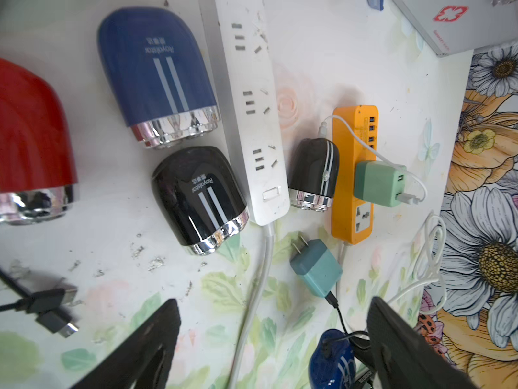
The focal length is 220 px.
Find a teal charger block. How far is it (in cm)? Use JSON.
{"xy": [316, 266], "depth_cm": 24.7}
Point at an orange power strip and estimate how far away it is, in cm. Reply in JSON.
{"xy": [353, 211], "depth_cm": 26.3}
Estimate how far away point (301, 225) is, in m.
0.253
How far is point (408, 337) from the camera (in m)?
0.072
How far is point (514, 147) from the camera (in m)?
0.514
